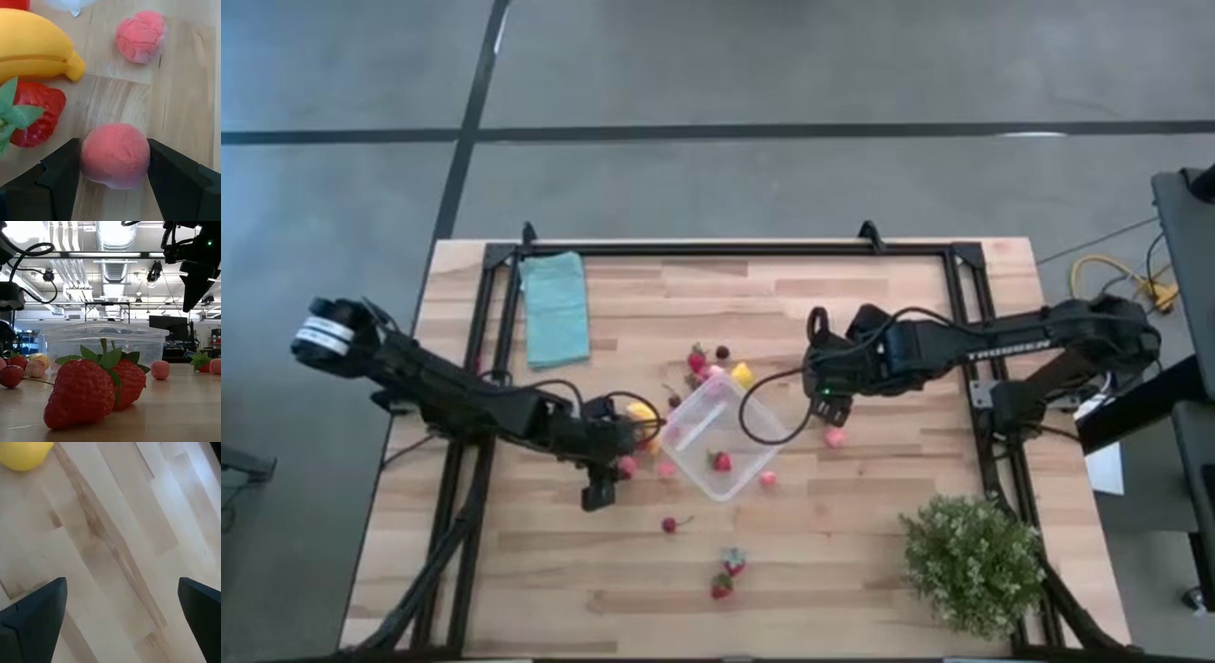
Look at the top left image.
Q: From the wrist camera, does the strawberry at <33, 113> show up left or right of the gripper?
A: Left.
